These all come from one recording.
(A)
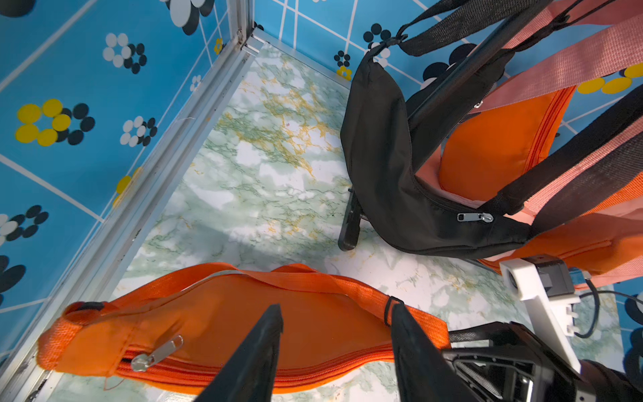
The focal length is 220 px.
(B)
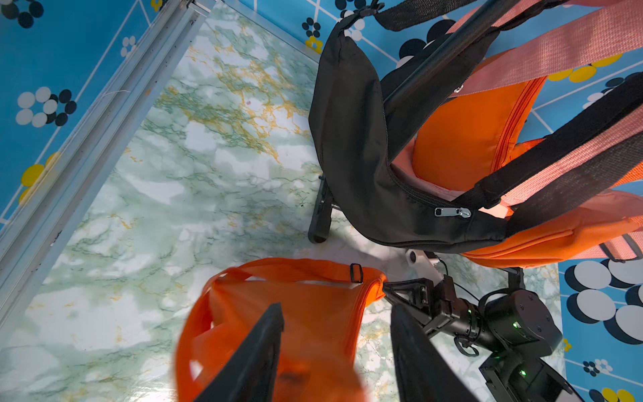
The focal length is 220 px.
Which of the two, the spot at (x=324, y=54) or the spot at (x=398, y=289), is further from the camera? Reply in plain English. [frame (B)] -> The spot at (x=398, y=289) is further.
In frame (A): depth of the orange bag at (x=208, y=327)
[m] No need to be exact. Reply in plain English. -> The orange bag at (x=208, y=327) sits about 0.22 metres away.
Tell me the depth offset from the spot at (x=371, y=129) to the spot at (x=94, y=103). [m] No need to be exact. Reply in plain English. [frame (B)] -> It's 0.05 metres farther away.
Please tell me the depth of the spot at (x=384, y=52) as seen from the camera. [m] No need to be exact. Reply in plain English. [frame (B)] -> Depth: 0.45 metres.
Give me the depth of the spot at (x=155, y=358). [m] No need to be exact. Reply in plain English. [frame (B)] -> 0.27 metres, roughly.
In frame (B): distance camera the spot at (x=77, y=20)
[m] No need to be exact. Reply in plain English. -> That's 0.26 metres.
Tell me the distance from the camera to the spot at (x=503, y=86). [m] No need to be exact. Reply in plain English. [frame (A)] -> It's roughly 0.30 metres from the lens.
